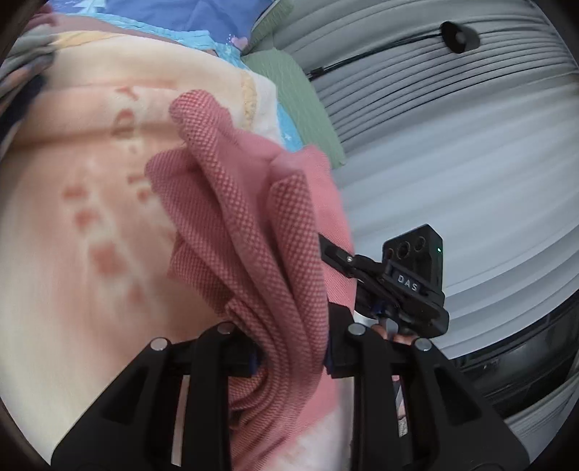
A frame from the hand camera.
How much extra distance from the camera does the surface at column 229, row 86 have compared with the surface at column 368, row 401? Answer in cm. Digits only. Answer: 26.4
How much extra distance from the camera does the green pillow at column 293, row 90 have compared with the pink waffle-knit garment at column 260, row 232? Answer in cm. Digits only. Answer: 60.3
How much extra distance from the camera does the surface at column 107, row 223 have compared with the surface at column 278, row 248? Answer in cm. Digits only. Answer: 6.8
How much extra distance from the camera does the surface at column 260, row 40 have compared with the surface at column 301, row 179? Answer in cm. Digits only. Answer: 67.7
Could you estimate how far the surface at column 239, row 292 is from the camera? Answer in cm. Digits only. Answer: 8.1
Report the point-to-point distance between the pink waffle-knit garment at column 260, row 232 and the green pillow at column 293, row 90. Answer in cm. Digits only. Answer: 78.0
Compute the norm of the vector from the surface at column 278, row 248 to the surface at column 229, row 86. Answer in cm. Digits only. Answer: 35.3
